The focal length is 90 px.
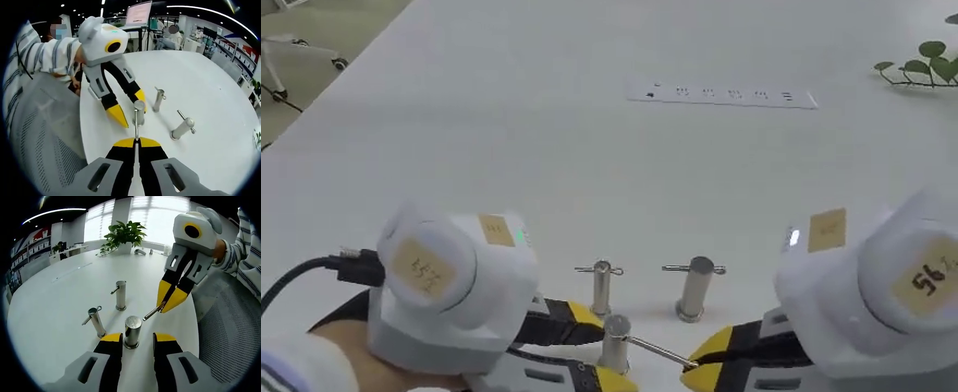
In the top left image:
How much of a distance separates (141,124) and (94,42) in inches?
6.85

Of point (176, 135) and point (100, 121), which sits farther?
point (100, 121)

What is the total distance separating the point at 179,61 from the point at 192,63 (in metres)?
0.109

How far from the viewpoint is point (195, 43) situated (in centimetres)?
207.0

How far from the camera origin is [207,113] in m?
0.196

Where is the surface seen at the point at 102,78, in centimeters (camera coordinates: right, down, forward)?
(-5.4, -3.6, 13.7)

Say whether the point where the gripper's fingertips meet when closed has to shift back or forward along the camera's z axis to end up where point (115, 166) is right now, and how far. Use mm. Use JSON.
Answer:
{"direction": "back", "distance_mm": 79}

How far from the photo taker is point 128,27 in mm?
416

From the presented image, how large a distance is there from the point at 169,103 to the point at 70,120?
274 mm

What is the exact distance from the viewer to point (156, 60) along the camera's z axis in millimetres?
412

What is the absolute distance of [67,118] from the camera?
17.3cm

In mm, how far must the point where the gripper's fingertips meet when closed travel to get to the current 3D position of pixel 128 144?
42

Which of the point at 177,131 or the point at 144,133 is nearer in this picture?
the point at 177,131

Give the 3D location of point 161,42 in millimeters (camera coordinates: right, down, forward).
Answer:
(644, -1382, 1690)

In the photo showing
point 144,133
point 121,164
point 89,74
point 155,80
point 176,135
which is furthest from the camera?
point 155,80

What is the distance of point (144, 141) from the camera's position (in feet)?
0.327

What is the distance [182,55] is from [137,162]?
69.7cm

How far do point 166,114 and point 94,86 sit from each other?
171 mm

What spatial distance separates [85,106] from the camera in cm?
21.9

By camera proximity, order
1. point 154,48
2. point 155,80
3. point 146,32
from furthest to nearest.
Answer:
point 154,48 > point 146,32 > point 155,80

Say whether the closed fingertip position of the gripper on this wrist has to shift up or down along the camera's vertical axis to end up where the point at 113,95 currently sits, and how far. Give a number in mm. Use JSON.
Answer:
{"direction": "up", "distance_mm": 70}

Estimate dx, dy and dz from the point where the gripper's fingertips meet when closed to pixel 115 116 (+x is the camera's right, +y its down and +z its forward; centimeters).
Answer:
(-3.5, -3.6, 1.0)

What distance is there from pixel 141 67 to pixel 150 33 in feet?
6.323

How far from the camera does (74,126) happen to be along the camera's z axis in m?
0.180

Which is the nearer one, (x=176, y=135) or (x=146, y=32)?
(x=176, y=135)

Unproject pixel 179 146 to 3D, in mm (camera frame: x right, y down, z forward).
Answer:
(95, 99, 148)

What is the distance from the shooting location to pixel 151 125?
0.185 meters
